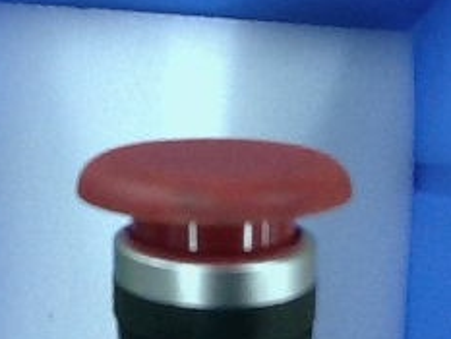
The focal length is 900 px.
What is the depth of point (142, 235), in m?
0.14
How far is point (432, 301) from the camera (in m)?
0.34
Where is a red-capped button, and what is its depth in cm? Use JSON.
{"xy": [204, 198], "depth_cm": 13.4}
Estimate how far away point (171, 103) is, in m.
0.35
